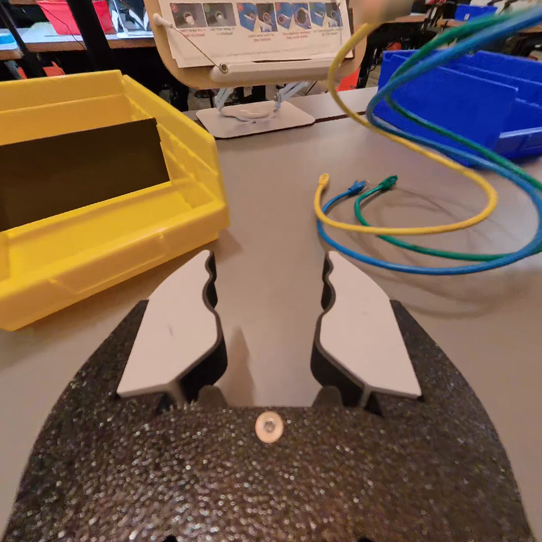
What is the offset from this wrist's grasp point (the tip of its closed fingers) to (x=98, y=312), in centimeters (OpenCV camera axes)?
(-14.7, 4.6, 5.2)

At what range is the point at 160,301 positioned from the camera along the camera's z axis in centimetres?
8.8

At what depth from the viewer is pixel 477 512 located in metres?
0.04

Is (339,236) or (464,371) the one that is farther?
(339,236)

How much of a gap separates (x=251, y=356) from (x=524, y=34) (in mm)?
3890

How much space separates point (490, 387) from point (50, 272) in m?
0.32

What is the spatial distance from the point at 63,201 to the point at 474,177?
483 millimetres

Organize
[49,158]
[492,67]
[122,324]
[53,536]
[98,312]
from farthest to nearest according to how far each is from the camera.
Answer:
[492,67], [49,158], [98,312], [122,324], [53,536]

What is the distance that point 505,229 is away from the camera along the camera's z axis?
0.887ft

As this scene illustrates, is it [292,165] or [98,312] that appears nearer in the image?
[98,312]

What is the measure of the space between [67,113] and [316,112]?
466mm

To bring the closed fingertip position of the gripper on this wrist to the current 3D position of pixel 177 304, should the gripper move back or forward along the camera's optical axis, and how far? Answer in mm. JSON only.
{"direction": "back", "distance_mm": 57}

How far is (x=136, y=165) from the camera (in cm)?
27.4

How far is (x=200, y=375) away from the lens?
0.07 m

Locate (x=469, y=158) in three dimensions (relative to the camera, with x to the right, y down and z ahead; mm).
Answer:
(197, -111, 225)

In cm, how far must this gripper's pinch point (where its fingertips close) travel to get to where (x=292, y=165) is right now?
27.3

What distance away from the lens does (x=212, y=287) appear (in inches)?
4.01

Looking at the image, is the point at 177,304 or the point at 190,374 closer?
the point at 190,374

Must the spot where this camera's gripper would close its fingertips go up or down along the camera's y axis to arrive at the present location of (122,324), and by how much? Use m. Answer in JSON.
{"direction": "down", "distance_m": 0.029}

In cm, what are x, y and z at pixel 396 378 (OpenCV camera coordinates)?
(3.4, 2.9, 6.3)

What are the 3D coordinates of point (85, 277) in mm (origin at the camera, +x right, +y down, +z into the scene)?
(-139, 5, 171)

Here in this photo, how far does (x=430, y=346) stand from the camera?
0.233 ft

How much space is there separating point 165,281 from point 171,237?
0.11 m

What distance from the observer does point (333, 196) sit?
0.31 meters

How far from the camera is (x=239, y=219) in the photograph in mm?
277

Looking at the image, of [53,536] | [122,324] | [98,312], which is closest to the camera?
[53,536]

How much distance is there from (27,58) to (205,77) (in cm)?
127.1
